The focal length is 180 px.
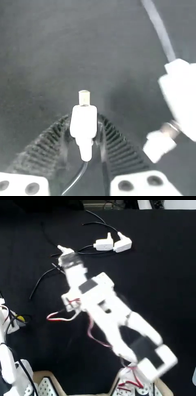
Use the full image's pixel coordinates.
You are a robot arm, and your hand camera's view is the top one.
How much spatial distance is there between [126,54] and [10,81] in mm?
100

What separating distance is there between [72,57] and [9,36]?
0.177 ft

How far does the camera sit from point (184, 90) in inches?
5.06

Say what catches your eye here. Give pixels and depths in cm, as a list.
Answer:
- plug [83, 107]: 12.2 cm

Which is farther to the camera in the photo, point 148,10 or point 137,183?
point 148,10

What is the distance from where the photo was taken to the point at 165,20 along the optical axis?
13.8cm

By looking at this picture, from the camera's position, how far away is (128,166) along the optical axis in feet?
0.28

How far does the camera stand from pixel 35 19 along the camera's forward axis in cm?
14.5

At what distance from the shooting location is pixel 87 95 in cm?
12.3

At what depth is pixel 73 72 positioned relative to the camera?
0.498 ft

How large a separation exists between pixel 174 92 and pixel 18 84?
0.12 metres

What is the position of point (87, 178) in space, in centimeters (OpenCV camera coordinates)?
(-1.0, 7.4, 17.2)

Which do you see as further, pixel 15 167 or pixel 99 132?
pixel 99 132

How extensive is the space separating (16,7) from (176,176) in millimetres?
192

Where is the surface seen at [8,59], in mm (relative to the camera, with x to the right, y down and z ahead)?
(-75, -32, 154)

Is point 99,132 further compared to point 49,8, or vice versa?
point 49,8

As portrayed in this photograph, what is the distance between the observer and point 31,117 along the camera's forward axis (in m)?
0.16

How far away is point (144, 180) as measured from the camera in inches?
2.99
